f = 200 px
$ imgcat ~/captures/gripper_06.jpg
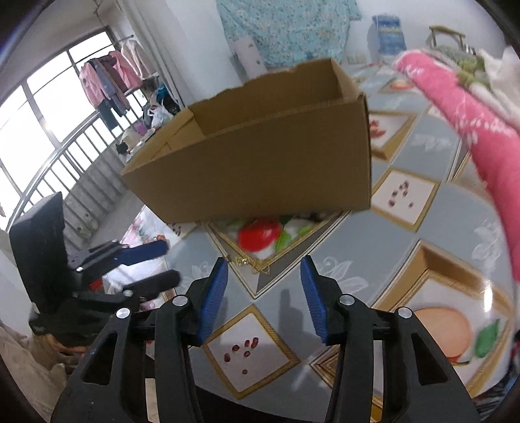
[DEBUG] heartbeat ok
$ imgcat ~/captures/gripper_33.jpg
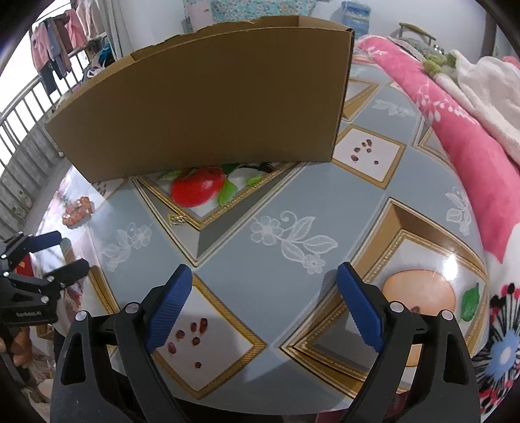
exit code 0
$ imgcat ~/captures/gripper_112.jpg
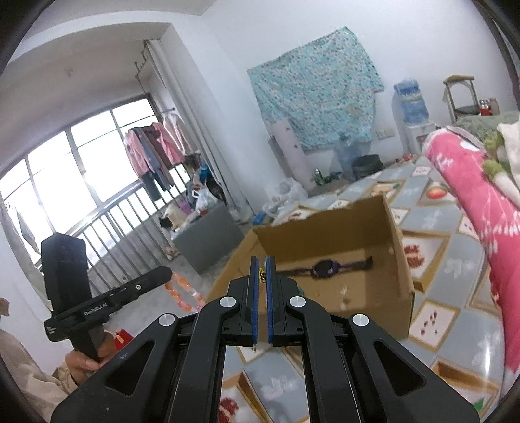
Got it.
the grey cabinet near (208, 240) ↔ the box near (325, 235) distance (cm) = 137
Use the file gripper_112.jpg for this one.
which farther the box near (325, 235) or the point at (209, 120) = point at (209, 120)
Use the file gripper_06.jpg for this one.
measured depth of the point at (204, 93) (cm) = 153
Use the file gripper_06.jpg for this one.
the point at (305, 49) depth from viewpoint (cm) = 136
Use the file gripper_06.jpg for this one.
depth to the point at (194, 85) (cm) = 147
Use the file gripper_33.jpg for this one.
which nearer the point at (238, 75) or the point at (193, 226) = point at (238, 75)
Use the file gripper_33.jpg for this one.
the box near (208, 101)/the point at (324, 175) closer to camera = box near (208, 101)
